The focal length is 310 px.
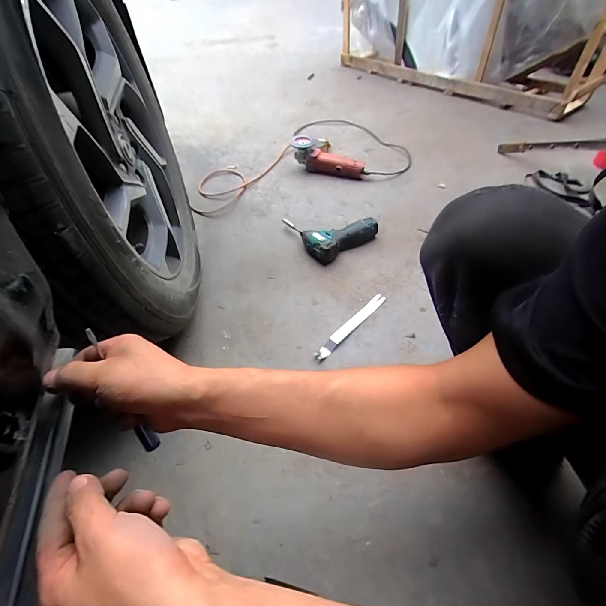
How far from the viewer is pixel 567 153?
1144 mm

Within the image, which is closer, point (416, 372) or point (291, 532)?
point (416, 372)

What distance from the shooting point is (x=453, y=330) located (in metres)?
0.289

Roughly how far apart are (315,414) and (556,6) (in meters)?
1.999

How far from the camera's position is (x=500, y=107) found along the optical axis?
147.7 centimetres

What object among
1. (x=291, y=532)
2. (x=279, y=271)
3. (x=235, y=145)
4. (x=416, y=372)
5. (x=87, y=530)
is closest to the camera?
(x=87, y=530)

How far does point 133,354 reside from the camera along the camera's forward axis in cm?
25.5

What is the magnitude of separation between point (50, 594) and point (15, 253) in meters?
0.219

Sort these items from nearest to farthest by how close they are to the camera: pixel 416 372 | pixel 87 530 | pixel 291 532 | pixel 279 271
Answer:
pixel 87 530, pixel 416 372, pixel 291 532, pixel 279 271

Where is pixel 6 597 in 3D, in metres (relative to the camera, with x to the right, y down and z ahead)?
(-0.190, 0.189, 0.201)

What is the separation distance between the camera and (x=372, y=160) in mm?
1223

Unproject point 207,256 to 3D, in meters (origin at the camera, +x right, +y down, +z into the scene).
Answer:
(-0.271, -0.132, 0.893)

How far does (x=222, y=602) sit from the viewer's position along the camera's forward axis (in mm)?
184

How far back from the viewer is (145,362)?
0.249m

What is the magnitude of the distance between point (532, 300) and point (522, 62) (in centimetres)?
186.5

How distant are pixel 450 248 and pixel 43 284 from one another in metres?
0.338

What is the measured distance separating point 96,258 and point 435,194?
1.032m

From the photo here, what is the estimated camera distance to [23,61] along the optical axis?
0.291 m

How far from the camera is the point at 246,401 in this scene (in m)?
0.257

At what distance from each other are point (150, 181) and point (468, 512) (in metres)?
0.830

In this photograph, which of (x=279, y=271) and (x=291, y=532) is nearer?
(x=291, y=532)

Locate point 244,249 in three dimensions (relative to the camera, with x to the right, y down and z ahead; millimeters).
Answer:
(-172, -158, 926)
